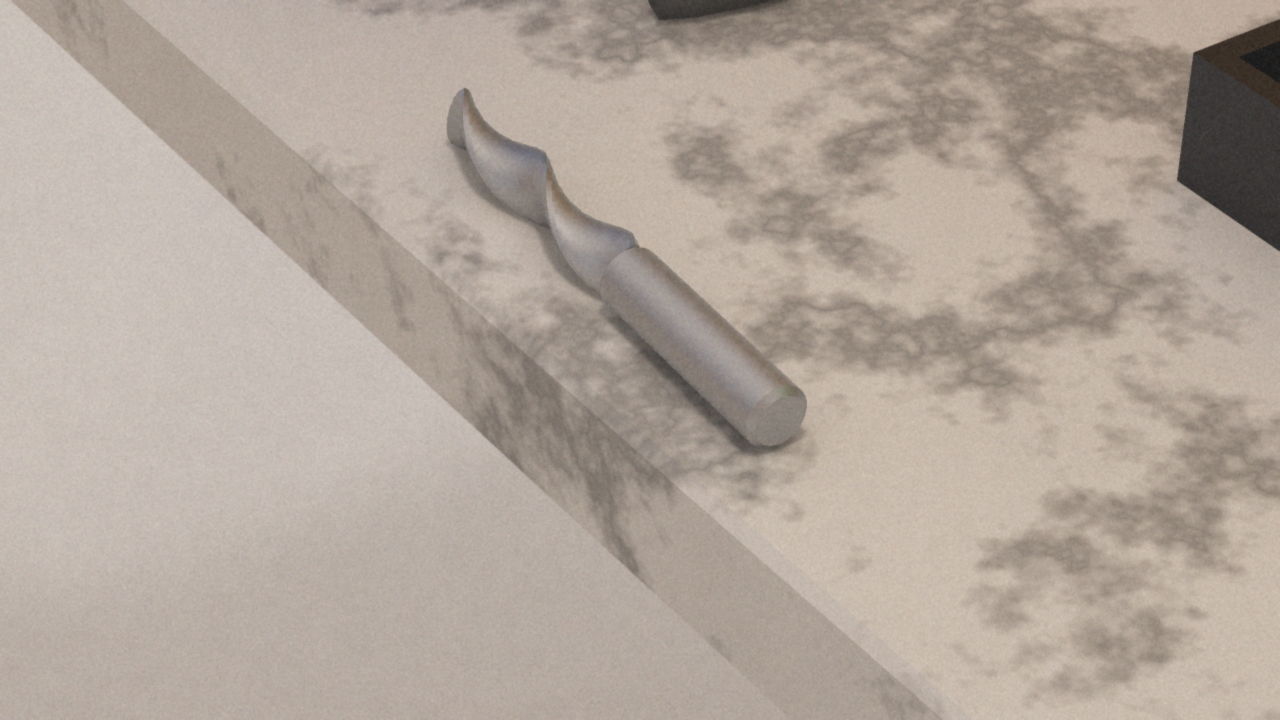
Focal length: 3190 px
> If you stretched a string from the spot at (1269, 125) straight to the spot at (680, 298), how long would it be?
Around 0.104 m.
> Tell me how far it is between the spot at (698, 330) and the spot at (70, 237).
Around 1.273 m.
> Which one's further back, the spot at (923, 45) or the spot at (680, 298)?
The spot at (923, 45).
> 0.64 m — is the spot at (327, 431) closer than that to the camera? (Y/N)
N.
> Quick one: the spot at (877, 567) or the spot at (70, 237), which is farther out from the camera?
The spot at (70, 237).
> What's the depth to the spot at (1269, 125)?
Around 0.525 m.
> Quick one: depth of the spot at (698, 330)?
Around 0.496 m.
